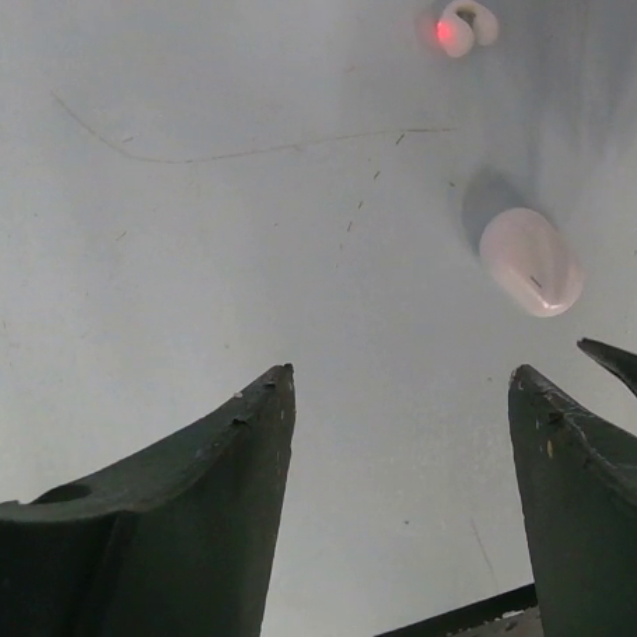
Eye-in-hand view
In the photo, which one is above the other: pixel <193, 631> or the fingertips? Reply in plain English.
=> The fingertips appear above pixel <193, 631> in the photo.
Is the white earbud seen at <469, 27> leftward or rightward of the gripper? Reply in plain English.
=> The white earbud seen at <469, 27>? right.
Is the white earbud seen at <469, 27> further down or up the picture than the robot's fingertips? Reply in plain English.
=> The white earbud seen at <469, 27> is further up in the picture.
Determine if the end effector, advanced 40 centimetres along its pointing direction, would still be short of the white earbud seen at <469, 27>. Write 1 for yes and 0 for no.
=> 0
